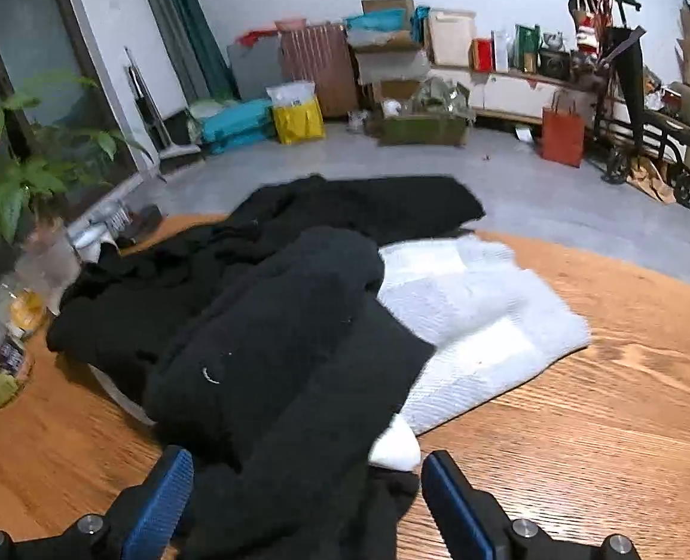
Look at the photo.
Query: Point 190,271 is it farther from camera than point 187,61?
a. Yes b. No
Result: b.
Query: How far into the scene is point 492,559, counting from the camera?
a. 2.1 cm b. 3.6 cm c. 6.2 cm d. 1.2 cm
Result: c.
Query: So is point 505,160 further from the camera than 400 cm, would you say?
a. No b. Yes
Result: a.
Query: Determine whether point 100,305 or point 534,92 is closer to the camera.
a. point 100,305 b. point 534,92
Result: a.
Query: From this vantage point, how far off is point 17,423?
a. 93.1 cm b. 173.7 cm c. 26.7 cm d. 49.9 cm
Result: c.
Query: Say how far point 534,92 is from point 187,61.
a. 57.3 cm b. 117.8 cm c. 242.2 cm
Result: c.
